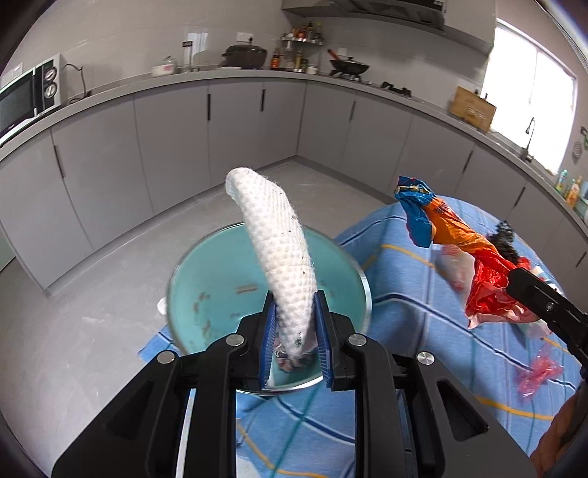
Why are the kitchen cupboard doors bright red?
The cupboard doors are not red; they are grey.
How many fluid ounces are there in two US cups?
There are 16 US fluid ounces in two US cups.
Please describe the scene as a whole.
This is a bright kitchen with a long run of cupboards beneath a curving worktop, on which a microwave, pans and bottles stand. In the foreground, black gripping tools hold items near a round container and a blue checked cloth. Daylight enters through a window on the right.
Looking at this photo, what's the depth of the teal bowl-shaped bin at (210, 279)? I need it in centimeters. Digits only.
30.0
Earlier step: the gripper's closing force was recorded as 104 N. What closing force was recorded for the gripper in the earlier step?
The recorded closing force was 104 N.
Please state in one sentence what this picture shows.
The picture shows a kitchen in which black gripper jaws hold a white textured item above a round container, while another black tool at the right holds a crumpled, colourful wrapper.
